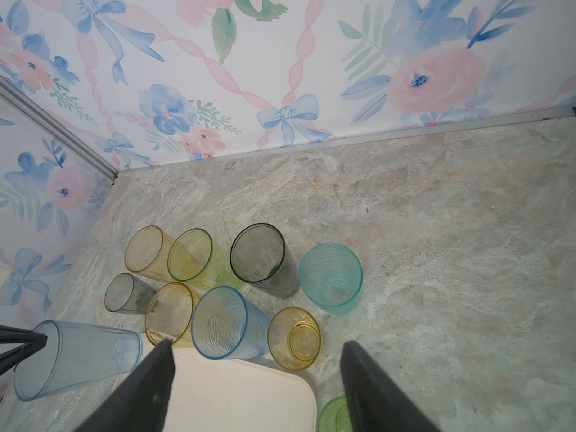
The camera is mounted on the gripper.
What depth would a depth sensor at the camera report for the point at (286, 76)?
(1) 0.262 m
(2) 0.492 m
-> 2
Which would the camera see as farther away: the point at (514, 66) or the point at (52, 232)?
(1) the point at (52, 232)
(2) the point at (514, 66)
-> 1
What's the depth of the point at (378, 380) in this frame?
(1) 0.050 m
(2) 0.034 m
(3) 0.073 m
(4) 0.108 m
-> 3
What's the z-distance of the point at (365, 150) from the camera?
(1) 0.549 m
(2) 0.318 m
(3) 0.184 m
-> 1
